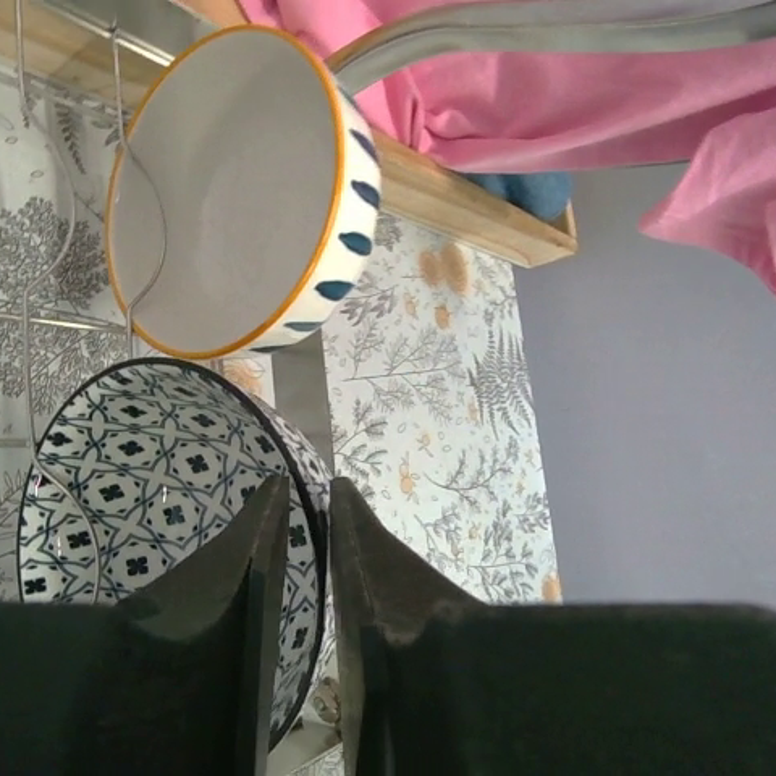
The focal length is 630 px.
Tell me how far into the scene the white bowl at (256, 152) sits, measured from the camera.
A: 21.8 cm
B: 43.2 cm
A
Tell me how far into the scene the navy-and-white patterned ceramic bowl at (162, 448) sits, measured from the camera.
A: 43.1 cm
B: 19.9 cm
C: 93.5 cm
B
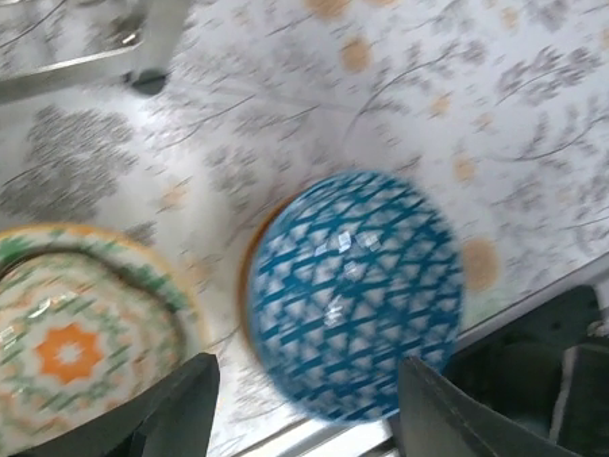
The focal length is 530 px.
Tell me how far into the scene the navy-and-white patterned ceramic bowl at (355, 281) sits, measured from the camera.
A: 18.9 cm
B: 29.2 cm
B
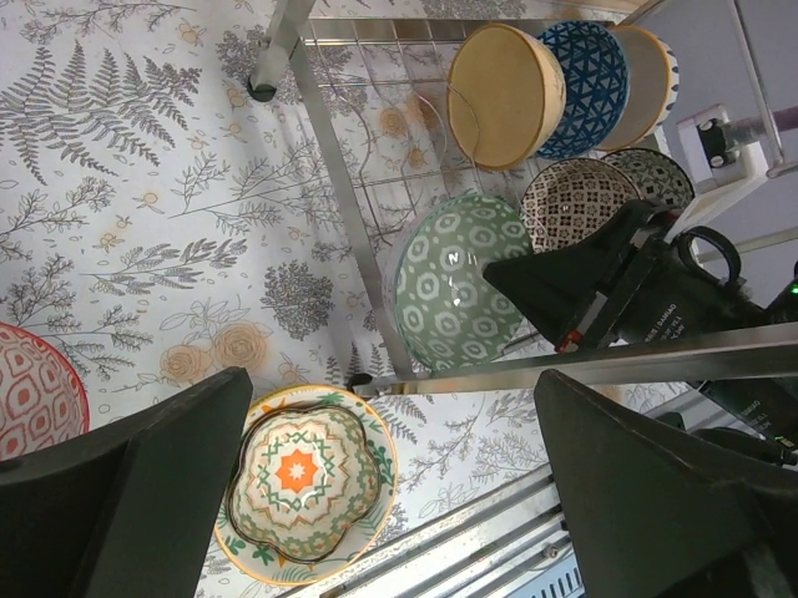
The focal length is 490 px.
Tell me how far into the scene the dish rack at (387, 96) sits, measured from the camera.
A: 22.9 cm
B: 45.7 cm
B
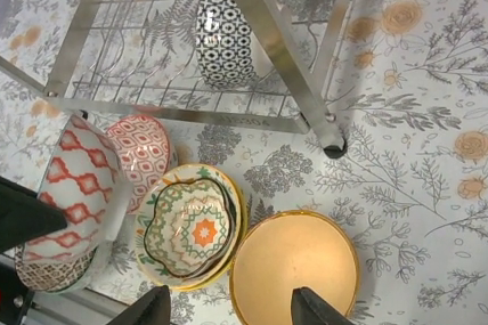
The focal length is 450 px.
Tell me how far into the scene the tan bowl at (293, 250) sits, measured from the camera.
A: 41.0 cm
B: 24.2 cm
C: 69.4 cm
A
